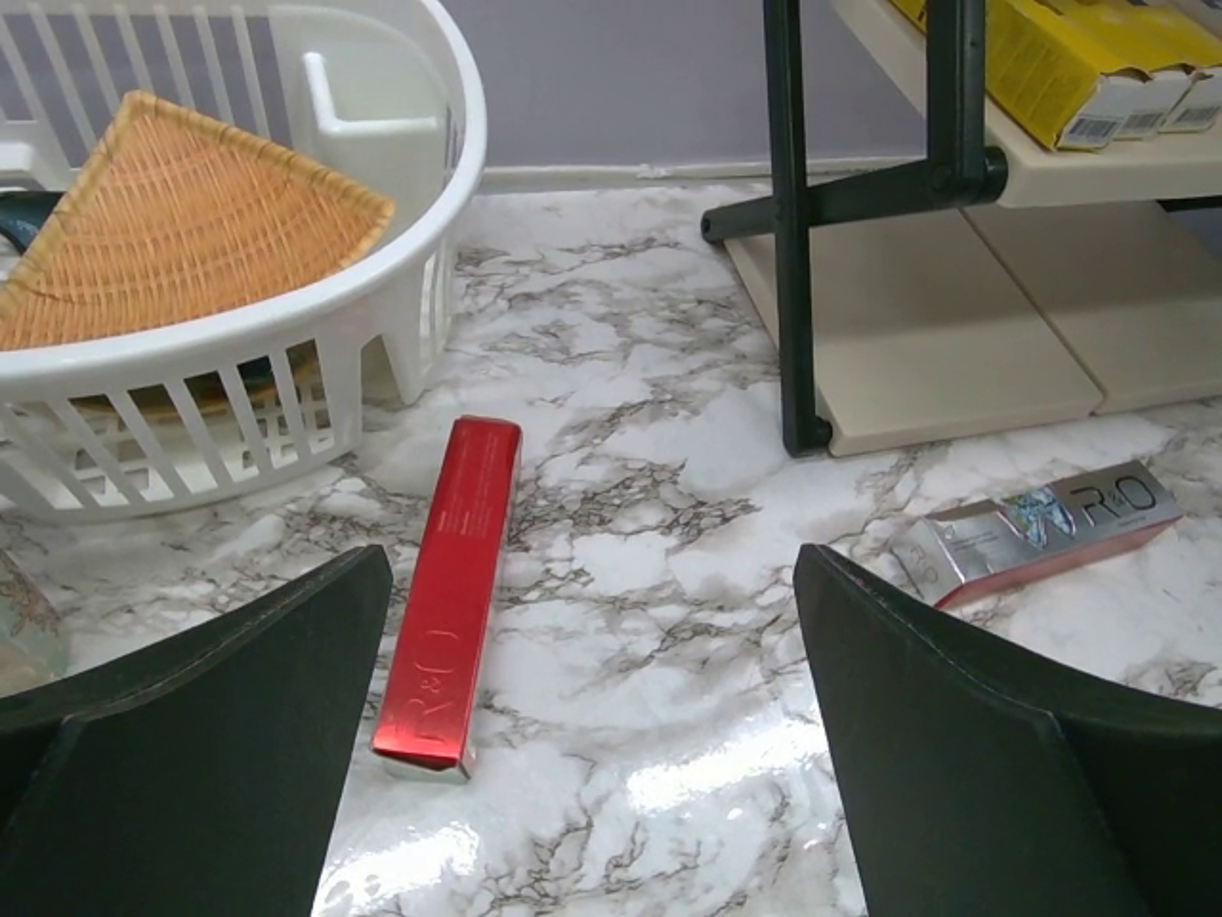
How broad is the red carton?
3.9 centimetres
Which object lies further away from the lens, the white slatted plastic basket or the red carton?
the white slatted plastic basket
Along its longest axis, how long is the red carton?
18.9 centimetres
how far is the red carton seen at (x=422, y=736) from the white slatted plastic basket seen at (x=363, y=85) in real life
43.0 centimetres
